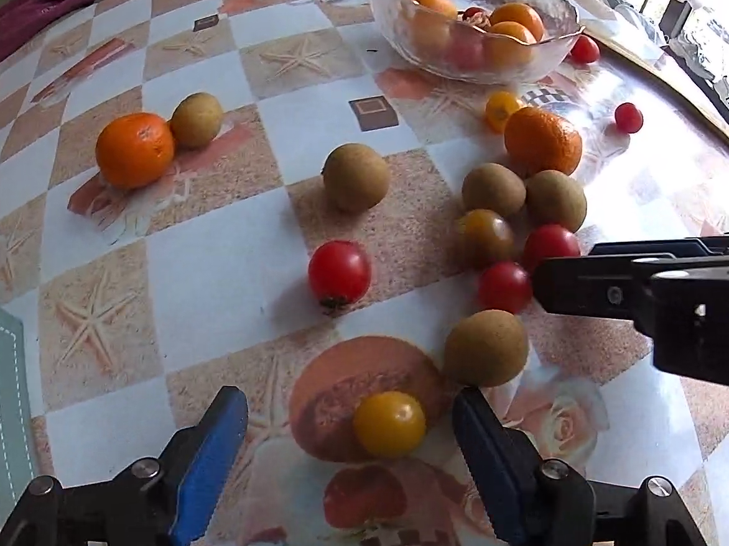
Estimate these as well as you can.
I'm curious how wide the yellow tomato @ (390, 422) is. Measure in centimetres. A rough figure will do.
2 cm
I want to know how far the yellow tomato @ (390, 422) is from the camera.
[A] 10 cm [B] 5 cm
A
